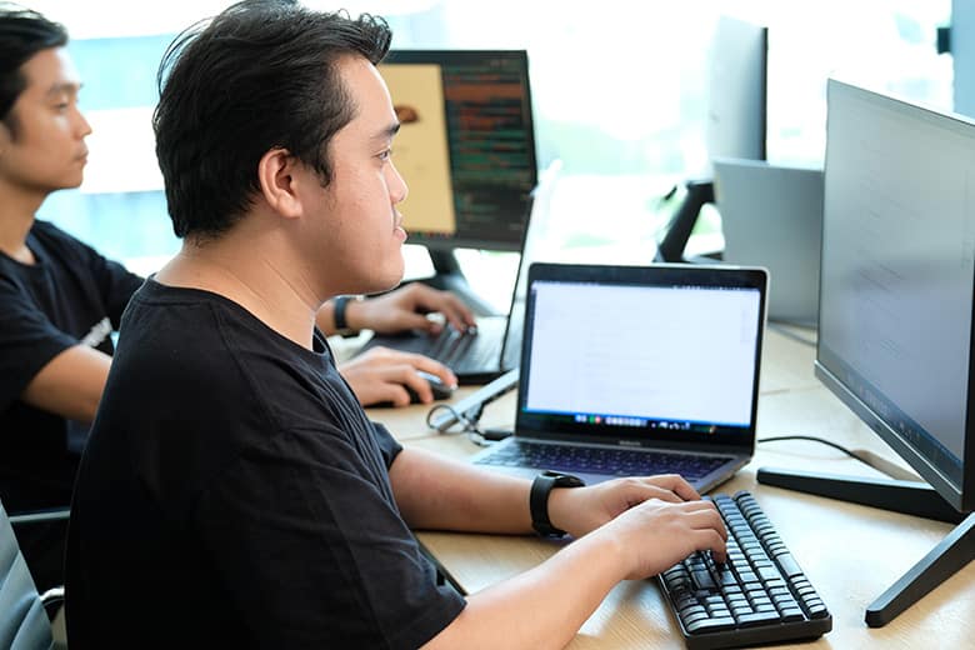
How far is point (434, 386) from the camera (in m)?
1.967
